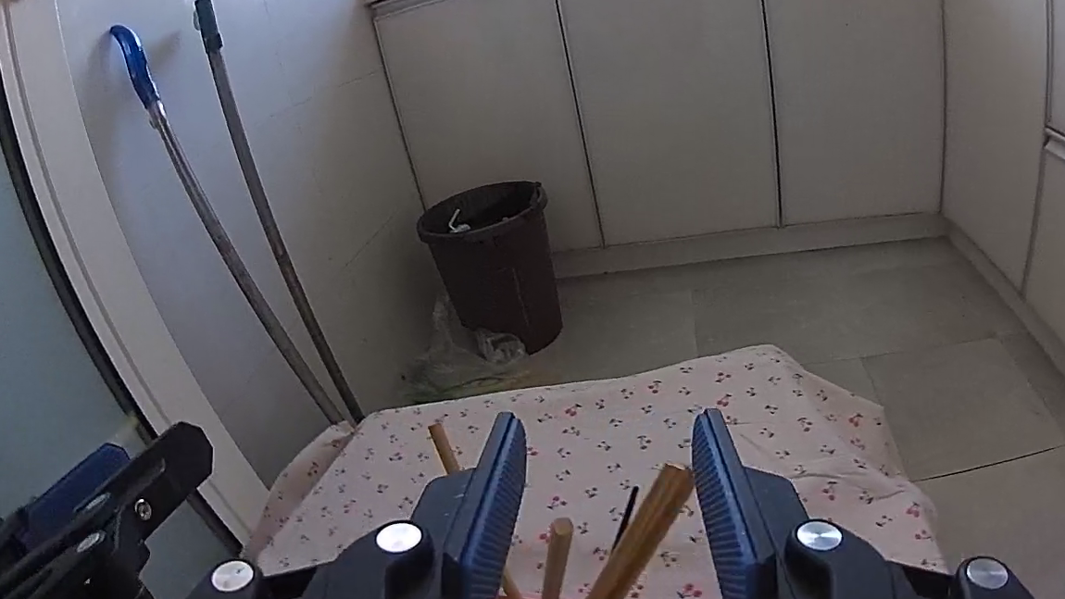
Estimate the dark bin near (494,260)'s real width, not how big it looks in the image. 21.2 cm.
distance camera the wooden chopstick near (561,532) 19.0 cm.
